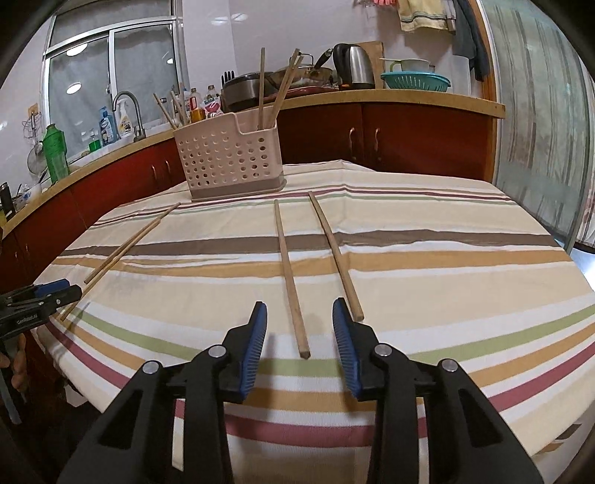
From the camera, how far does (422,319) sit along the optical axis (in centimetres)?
13.2

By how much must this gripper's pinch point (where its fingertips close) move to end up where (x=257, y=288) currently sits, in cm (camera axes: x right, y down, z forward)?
(-3.5, -0.6, 5.3)

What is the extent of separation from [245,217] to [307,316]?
7.52 inches

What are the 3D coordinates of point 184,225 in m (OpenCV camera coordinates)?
(-0.173, -0.038, 0.312)

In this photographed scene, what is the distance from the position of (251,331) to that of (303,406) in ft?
0.176

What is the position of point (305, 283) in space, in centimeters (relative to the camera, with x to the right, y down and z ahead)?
(0.5, 2.5, 17.9)

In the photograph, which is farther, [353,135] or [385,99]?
[353,135]

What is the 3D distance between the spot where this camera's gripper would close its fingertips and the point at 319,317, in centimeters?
2.5

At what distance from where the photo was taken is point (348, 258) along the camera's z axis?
196mm

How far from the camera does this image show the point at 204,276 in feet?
0.671

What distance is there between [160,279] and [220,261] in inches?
2.80

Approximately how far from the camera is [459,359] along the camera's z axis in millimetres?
101

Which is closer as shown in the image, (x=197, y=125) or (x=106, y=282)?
(x=106, y=282)

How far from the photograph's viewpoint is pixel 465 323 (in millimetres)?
121

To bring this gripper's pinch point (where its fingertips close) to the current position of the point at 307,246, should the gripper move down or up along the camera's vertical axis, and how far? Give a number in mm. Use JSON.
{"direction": "up", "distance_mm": 41}

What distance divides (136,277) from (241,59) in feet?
6.303

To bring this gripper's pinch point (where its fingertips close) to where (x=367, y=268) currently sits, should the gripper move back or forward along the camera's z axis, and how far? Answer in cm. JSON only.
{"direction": "forward", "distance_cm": 5.3}

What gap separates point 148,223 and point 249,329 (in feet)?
1.247

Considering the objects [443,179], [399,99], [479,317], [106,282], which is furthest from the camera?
[399,99]

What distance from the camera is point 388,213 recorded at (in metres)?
0.261

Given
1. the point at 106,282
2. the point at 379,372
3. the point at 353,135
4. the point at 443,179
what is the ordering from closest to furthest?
the point at 379,372, the point at 106,282, the point at 443,179, the point at 353,135

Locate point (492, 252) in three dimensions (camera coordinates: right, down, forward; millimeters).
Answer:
(199, 2, 172)

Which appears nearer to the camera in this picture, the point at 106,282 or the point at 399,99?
the point at 106,282

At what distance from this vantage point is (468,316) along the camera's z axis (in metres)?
0.124

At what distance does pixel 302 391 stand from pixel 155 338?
12.1 centimetres

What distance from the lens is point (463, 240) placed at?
0.195 meters

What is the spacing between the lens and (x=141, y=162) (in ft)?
2.347
